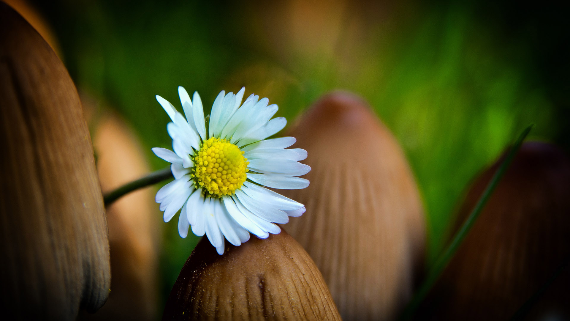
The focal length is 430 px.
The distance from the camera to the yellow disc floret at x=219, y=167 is 50mm.
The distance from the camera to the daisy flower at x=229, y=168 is 50mm.
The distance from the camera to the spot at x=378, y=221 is 76mm.
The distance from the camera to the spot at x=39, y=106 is 46mm.
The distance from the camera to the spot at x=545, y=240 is 74mm.
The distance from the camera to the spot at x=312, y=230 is 74mm.
